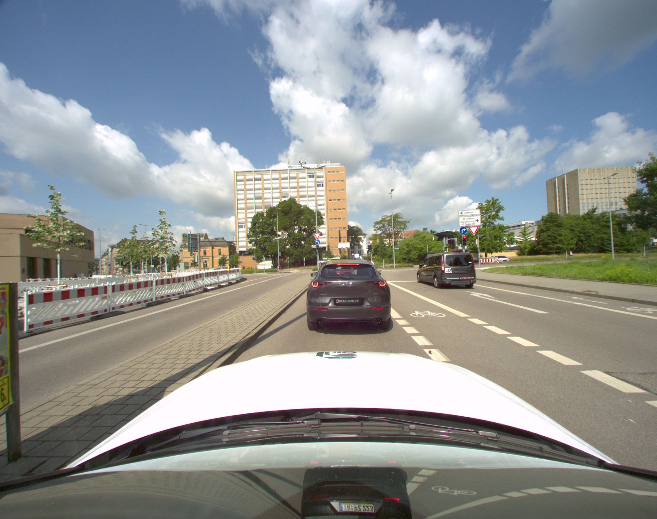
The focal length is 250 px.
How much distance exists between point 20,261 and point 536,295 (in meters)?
33.2

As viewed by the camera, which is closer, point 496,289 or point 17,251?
point 496,289

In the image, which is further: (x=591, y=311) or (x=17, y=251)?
(x=17, y=251)

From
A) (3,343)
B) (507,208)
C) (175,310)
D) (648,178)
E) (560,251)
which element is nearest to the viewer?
(3,343)

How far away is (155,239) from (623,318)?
79.9ft

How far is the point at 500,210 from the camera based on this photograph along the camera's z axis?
5674 cm

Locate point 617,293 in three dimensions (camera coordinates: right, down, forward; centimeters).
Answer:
(1007, 123, 870)

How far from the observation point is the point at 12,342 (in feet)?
18.9

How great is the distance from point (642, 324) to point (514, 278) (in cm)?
1036

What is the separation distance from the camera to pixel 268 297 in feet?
31.6

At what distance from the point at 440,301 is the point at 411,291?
2.80m

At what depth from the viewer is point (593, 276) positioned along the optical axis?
1213cm

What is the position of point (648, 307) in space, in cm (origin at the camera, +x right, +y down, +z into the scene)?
(884, 138, 688)

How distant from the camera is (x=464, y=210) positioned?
1988cm

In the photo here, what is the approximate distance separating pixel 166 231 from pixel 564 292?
78.9 ft

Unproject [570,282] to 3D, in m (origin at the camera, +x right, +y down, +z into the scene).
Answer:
(11.28, 1.17, 11.66)

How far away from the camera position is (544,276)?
14675mm

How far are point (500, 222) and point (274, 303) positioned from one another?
64257mm

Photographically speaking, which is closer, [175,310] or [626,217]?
[175,310]

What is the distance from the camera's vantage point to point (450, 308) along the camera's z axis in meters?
7.36

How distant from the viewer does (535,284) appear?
11865mm

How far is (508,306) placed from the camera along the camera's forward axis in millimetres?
7440

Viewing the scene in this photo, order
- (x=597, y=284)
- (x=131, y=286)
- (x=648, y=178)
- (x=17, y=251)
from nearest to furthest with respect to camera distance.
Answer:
(x=131, y=286) → (x=597, y=284) → (x=17, y=251) → (x=648, y=178)
